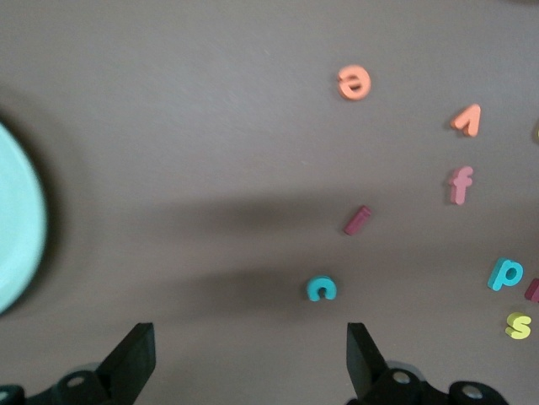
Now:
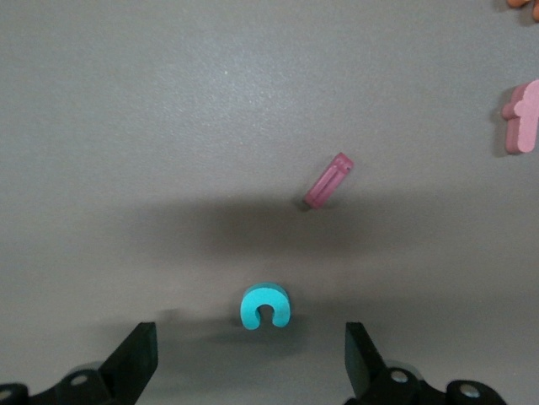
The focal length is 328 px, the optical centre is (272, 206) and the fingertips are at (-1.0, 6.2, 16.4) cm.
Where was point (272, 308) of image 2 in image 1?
[324, 289]
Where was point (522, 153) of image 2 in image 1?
[458, 204]
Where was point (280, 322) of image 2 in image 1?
[330, 297]
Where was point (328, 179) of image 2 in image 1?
[358, 219]
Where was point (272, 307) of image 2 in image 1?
[325, 288]
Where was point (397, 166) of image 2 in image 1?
[394, 212]
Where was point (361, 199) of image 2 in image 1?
[376, 233]
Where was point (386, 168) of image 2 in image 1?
[388, 214]
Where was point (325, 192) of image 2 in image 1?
[356, 227]
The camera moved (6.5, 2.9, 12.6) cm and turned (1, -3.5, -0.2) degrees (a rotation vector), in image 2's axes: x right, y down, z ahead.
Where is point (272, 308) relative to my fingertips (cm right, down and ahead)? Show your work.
Match in image 1: (324, 289)
Lens distortion: small
With the camera's turn undone = (324, 289) rotated by (-1, 3.5, 0.2) degrees = (345, 296)
Shift in x = 345 - 272 = 73 px
Pixels from centre = 345 - 272 = 73 px
Depth = (focal length * move right - pixels from centre * move ahead) / shift = (328 * 6.5 - 73 * 12.6) / 73 = (2132 - 919.8) / 73 = 1212.2 / 73 = 16.6 cm
Right of the camera = (x - centre x) * depth / focal length = (272 - 272) * 16.6 / 328 = 0.0 cm
Down from the camera = (y - centre y) * depth / focal length = (308 - 206) * 16.6 / 328 = 5.2 cm
From the fingertips = (right, down, depth) - fingertips = (0.0, 5.2, 16.6) - (-1.0, 6.2, 16.4) = (1.0, -1.0, 0.2) cm
Between the fingers? yes
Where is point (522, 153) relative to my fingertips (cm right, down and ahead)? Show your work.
Match in image 1: (458, 204)
Lens distortion: small
With the camera's turn undone = (458, 204) rotated by (-1, 3.5, 0.2) degrees = (485, 210)
Shift in y = 210 - 153 = 57 px
Pixels from centre = 210 - 206 = 4 px
Depth = (focal length * move down - pixels from centre * move ahead) / shift = (328 * 2.9 - 4 * 12.6) / 57 = (951.2 - 50.4) / 57 = 900.8 / 57 = 15.8 cm
Right of the camera ~ 12.2 cm
Down from the camera ~ -2.6 cm
From the fingertips = (right, down, depth) - fingertips = (12.2, -2.6, 15.8) - (-1.0, 6.2, 16.4) = (13.2, -8.8, -0.6) cm
Between the fingers? no
